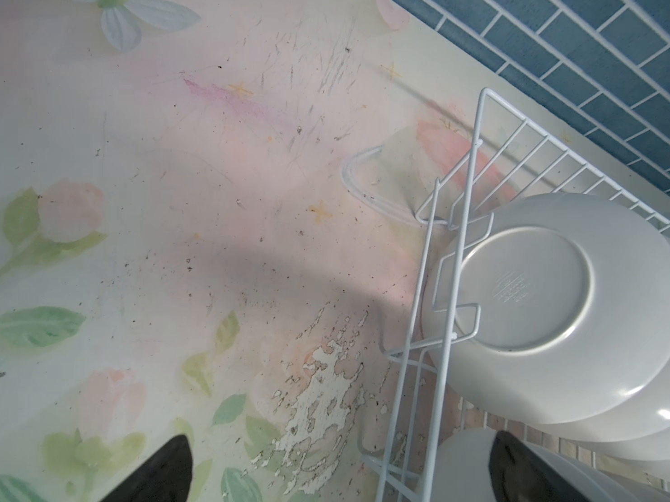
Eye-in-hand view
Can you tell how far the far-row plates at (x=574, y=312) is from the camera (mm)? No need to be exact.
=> Depth: 204 mm.
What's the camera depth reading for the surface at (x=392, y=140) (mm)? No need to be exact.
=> It's roughly 366 mm from the lens.
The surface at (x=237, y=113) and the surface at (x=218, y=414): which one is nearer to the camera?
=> The nearer one is the surface at (x=218, y=414).
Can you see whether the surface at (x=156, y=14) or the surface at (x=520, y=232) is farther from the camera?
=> The surface at (x=156, y=14) is farther.
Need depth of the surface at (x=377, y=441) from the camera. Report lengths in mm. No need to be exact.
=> It's roughly 257 mm from the lens.
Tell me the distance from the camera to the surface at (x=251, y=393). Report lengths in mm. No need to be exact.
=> 234 mm, roughly.
